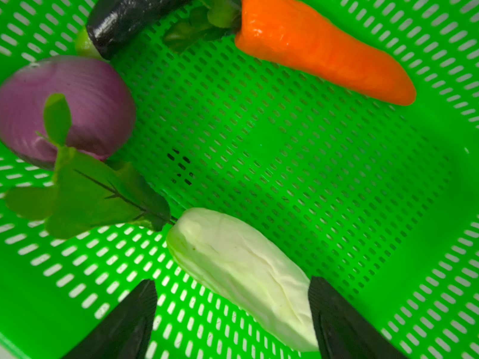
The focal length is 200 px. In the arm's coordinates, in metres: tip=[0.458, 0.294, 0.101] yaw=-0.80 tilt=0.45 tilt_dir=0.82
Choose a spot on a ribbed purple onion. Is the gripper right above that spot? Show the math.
Ribbed purple onion: at (76, 102)
Spot straight below the gripper: (229, 254)
Gap right in the image ≈ -0.090 m
Gap up in the image ≈ 0.091 m
Image right, in the arm's axes = (cos(yaw), sin(yaw)) = (cos(-0.80), sin(-0.80)) = (0.697, -0.717)
Image up, in the arm's axes = (-sin(yaw), cos(yaw)) = (0.717, 0.697)
Move = gap right × image right + gap up × image up = -0.090 × (0.697, -0.717) + 0.091 × (0.717, 0.697) = (0.003, 0.128) m
Goal = tip + move = (0.458, 0.294) + (0.003, 0.128) = (0.461, 0.422) m
Length of the move = √(0.003² + 0.128²) = 0.128 m
Lined up (within 0.02 m)? 0.128 ≥ 0.02, so no
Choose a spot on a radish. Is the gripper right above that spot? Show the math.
Radish: at (242, 273)
Spot straight below the gripper: (229, 254)
Gap right in the image ≈ 0.009 m
Gap up in the image ≈ -0.011 m
Image right, in the arm's axes = (cos(yaw), sin(yaw)) = (cos(-0.80), sin(-0.80)) = (0.697, -0.717)
Image up, in the arm's axes = (-sin(yaw), cos(yaw)) = (0.717, 0.697)
Move = gap right × image right + gap up × image up = 0.009 × (0.697, -0.717) + (-0.011) × (0.717, 0.697) = (-0.002, -0.014) m
Goal = tip + move = (0.458, 0.294) + (-0.002, -0.014) = (0.456, 0.280) m
Length of the move = √((-0.002)² + (-0.014)²) = 0.014 m
Lined up (within 0.02 m)? 0.014 < 0.02, so yes
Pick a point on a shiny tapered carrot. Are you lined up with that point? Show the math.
Shiny tapered carrot: at (319, 49)
Spot straight below the gripper: (229, 254)
Gap right in the image ≈ 0.065 m
Gap up in the image ≈ 0.133 m
Image right, in the arm's axes = (cos(yaw), sin(yaw)) = (cos(-0.80), sin(-0.80)) = (0.697, -0.717)
Image up, in the arm's axes = (-sin(yaw), cos(yaw)) = (0.717, 0.697)
Move = gap right × image right + gap up × image up = 0.065 × (0.697, -0.717) + 0.133 × (0.717, 0.697) = (0.141, 0.046) m
Goal = tip + move = (0.458, 0.294) + (0.141, 0.046) = (0.599, 0.340) m
Length of the move = √(0.141² + 0.046²) = 0.148 m
Lined up (within 0.02 m)? 0.148 ≥ 0.02, so no
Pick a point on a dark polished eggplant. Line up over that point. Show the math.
Dark polished eggplant: at (123, 21)
Spot straight below the gripper: (229, 254)
Gap right in the image ≈ -0.075 m
Gap up in the image ≈ 0.151 m
Image right, in the arm's axes = (cos(yaw), sin(yaw)) = (cos(-0.80), sin(-0.80)) = (0.697, -0.717)
Image up, in the arm's axes = (-sin(yaw), cos(yaw)) = (0.717, 0.697)
Move = gap right × image right + gap up × image up = -0.075 × (0.697, -0.717) + 0.151 × (0.717, 0.697) = (0.056, 0.159) m
Goal = tip + move = (0.458, 0.294) + (0.056, 0.159) = (0.514, 0.453) m
Length of the move = √(0.056² + 0.159²) = 0.169 m
Lined up before moving (within 0.02 m)? 0.169 ≥ 0.02, so no
